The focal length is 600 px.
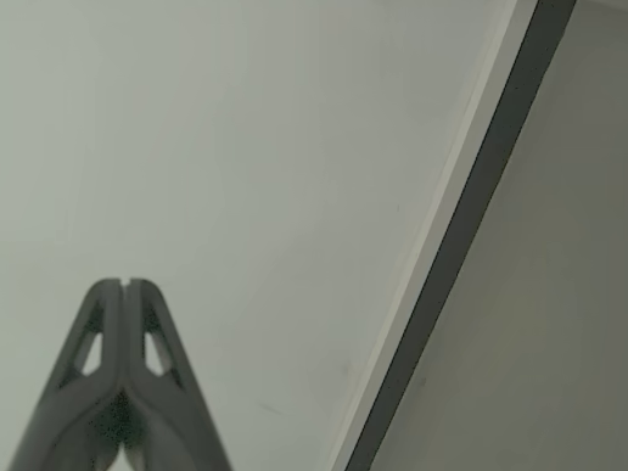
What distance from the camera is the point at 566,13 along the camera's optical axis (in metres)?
0.701

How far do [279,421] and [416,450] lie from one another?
0.612ft

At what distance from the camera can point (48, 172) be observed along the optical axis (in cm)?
59.7

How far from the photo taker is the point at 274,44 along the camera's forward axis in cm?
61.7

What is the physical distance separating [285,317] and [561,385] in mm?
302

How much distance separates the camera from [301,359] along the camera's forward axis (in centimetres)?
83.6

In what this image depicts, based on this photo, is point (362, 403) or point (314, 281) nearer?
point (314, 281)

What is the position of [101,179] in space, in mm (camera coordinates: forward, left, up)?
(621, 226, 63)

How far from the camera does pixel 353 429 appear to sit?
923 mm

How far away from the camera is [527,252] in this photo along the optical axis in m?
0.746

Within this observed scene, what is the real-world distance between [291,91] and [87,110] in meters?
0.213

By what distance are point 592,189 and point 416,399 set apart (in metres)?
0.366

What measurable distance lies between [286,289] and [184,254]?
0.143 metres

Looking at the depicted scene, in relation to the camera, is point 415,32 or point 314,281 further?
point 314,281

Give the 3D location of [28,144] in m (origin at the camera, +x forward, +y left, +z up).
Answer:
(0.576, 0.291, 0.098)

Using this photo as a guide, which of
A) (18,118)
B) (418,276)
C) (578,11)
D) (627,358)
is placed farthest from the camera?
(418,276)

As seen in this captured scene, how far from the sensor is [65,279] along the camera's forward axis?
2.179 feet

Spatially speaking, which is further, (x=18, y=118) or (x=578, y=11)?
(x=578, y=11)

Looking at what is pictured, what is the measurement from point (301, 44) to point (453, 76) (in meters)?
0.172

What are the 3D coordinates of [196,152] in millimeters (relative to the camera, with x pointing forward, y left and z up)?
(644, 125, 91)

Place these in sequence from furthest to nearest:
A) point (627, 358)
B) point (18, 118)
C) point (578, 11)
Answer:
point (578, 11) > point (627, 358) > point (18, 118)

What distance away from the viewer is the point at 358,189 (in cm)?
73.2

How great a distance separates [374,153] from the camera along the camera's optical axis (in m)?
0.716
